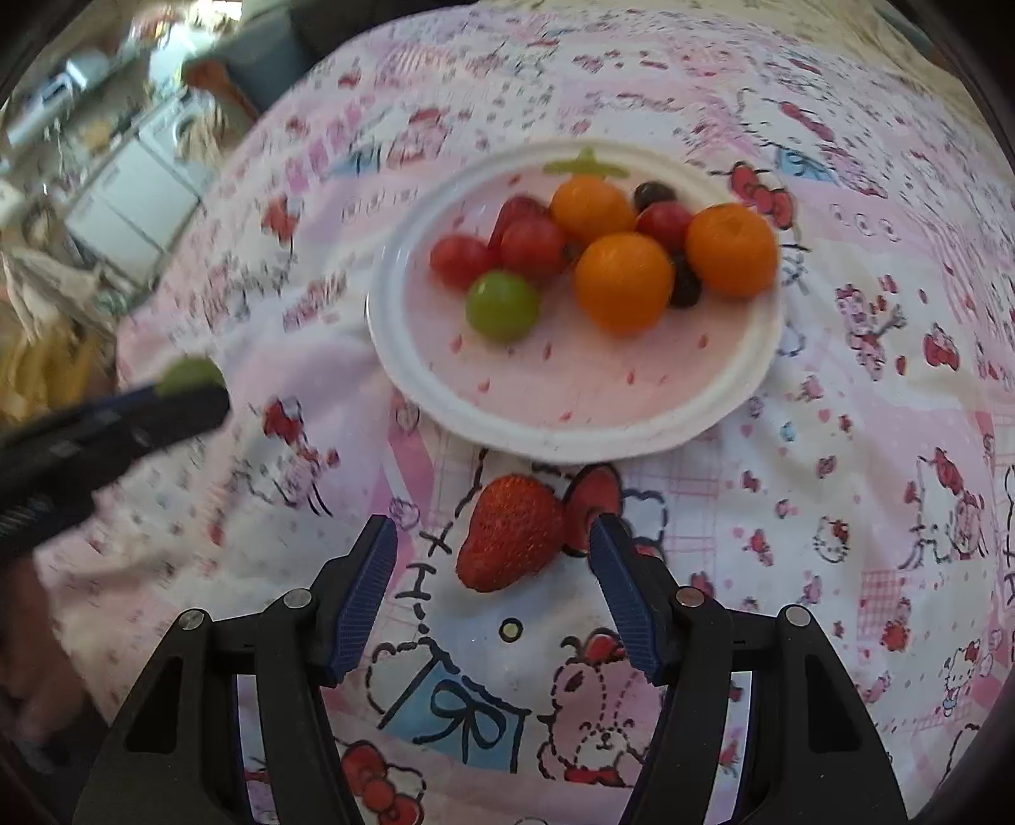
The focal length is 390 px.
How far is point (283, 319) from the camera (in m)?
0.210
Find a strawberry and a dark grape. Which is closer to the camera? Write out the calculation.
Strawberry: at (516, 528), depth: about 12.1 cm
Dark grape: at (650, 193), depth: about 17.3 cm
Compare the depths: 12.1 < 17.3
Closer: strawberry
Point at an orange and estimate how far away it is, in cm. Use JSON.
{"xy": [625, 273], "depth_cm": 13.7}
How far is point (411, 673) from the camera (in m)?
0.112
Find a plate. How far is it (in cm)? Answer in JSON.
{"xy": [576, 393], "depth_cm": 16.1}
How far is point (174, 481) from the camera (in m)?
0.189
